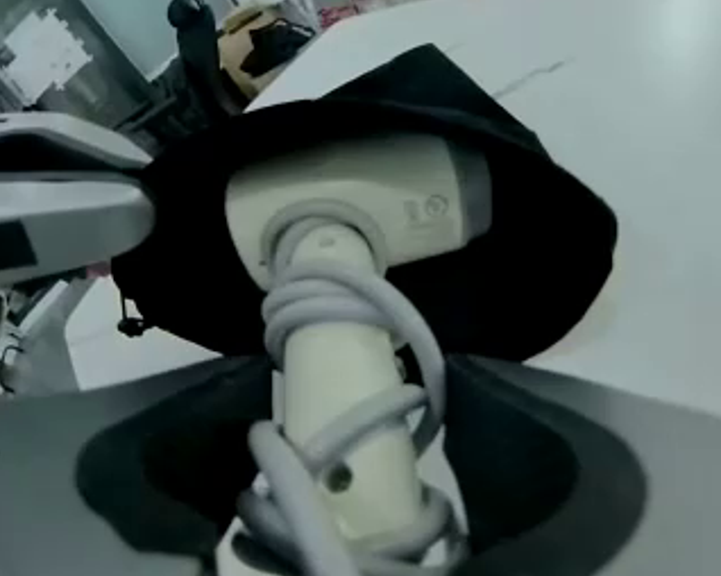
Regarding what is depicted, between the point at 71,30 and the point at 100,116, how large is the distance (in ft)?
2.138

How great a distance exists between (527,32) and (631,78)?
0.445 ft

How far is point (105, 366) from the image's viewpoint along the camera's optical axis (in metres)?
0.300

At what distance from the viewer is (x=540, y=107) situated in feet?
0.709

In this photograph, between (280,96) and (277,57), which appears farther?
(277,57)

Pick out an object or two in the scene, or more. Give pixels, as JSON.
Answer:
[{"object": "white hair dryer", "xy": [357, 221]}, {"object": "bag", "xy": [554, 248]}]

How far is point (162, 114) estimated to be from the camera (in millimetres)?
1124

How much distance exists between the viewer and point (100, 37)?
1.553 m

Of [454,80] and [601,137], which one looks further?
[454,80]

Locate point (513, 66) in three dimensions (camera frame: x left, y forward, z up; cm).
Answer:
(-14.3, 24.9, 19.2)

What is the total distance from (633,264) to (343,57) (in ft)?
1.483

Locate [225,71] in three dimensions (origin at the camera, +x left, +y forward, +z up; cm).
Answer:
(85.9, 173.8, 129.1)

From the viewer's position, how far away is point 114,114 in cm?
195.8

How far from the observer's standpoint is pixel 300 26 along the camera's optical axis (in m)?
1.426

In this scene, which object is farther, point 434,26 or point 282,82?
point 282,82

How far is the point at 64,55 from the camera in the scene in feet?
4.963

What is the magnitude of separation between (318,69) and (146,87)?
235.5 centimetres

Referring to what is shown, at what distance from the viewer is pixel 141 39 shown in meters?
1.728
